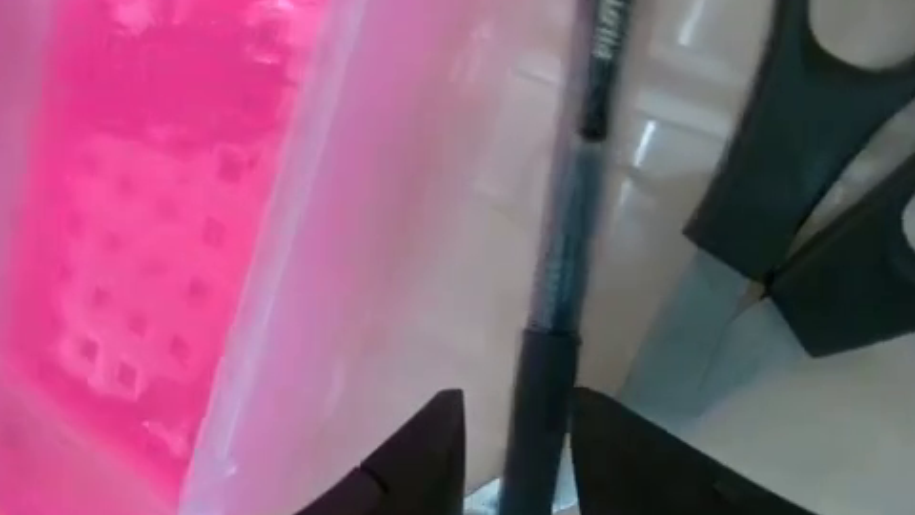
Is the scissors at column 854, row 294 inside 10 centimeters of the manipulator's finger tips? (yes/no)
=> Yes
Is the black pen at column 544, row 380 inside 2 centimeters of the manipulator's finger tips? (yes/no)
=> Yes
